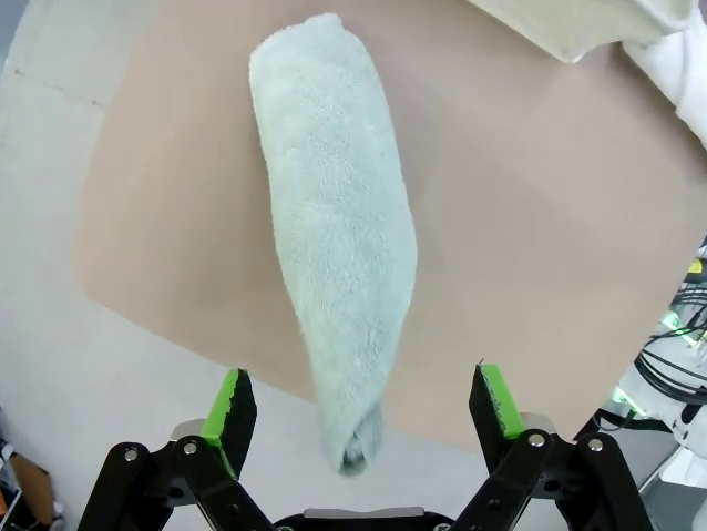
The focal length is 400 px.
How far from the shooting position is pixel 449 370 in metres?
0.356

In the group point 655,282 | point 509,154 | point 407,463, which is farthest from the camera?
point 407,463

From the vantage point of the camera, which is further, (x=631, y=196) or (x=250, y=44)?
(x=631, y=196)

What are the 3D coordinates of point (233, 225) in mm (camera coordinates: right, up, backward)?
(-92, 31, -295)

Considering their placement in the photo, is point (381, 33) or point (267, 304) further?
point (267, 304)

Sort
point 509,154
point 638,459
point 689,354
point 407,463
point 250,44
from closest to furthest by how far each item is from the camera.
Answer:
point 250,44
point 509,154
point 689,354
point 407,463
point 638,459

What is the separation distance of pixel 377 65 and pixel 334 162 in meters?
0.108

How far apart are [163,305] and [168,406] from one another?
1.369 meters

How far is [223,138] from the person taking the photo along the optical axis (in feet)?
0.896

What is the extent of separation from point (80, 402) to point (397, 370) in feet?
5.638

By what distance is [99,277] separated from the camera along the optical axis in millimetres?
297

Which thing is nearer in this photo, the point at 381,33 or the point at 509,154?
the point at 381,33

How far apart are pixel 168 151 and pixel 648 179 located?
0.426 meters

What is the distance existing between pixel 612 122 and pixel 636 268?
0.501 ft

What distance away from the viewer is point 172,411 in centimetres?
143.7

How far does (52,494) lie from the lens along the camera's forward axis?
1645 millimetres

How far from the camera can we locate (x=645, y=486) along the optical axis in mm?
1958

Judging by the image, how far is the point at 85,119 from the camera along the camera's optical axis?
1.058 metres

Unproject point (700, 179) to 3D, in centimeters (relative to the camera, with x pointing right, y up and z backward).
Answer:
(38.0, 10.2, -31.4)

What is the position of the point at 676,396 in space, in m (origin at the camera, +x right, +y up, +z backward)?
(0.416, -0.163, -0.376)

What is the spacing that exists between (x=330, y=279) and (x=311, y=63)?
133 mm

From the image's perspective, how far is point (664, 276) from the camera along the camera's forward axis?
348 millimetres

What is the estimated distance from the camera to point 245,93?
0.867ft
